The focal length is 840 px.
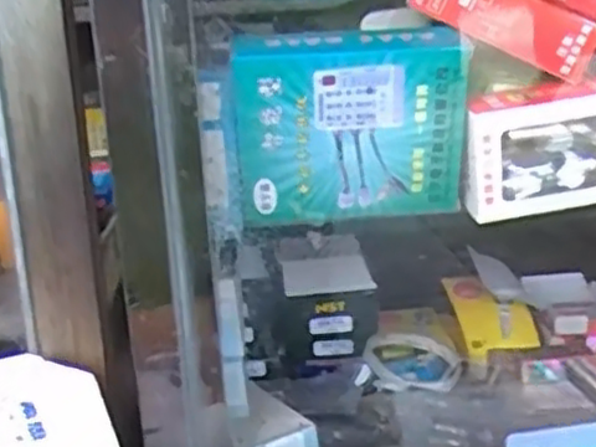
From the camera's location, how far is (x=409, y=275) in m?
1.678

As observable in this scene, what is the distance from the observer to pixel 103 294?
1.624ft

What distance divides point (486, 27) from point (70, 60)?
240 millimetres

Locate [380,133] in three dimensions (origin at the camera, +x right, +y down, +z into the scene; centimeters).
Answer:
(4.9, -5.4, 50.3)

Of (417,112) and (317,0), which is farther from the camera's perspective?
(317,0)

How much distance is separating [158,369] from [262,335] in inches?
14.49

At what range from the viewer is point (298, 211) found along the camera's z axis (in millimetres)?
532

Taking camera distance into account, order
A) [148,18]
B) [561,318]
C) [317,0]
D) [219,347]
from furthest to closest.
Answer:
1. [317,0]
2. [561,318]
3. [219,347]
4. [148,18]

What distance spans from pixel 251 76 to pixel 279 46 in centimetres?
2.5

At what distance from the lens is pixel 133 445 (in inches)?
20.92

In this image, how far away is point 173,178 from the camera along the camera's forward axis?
485mm

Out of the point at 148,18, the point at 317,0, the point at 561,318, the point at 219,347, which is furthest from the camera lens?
the point at 317,0

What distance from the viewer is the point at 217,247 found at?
0.505m

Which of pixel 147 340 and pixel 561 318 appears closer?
pixel 147 340

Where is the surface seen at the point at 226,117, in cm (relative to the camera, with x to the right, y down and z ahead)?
(-4.2, -6.2, 49.5)

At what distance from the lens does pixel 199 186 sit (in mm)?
497

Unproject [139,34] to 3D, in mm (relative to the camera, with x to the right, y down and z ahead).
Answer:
(-87, -104, 464)

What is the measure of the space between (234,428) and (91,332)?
127 millimetres

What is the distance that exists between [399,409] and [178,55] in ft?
1.332

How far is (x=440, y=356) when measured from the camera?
2.809 feet

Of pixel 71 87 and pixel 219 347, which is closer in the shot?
pixel 71 87

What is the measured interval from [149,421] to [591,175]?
315mm

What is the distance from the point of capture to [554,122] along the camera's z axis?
50.3 centimetres
